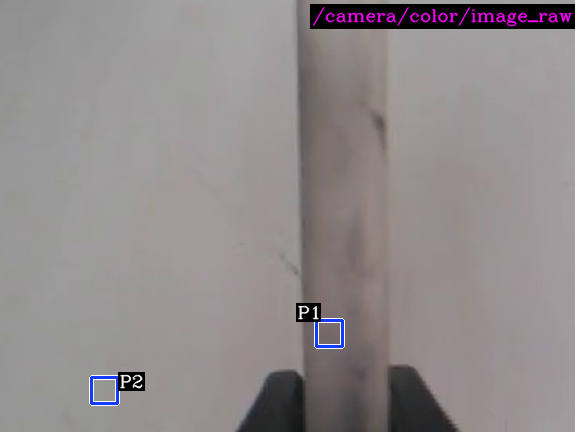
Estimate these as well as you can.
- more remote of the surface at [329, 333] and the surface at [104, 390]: surface at [104, 390]
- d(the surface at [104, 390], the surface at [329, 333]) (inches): 9
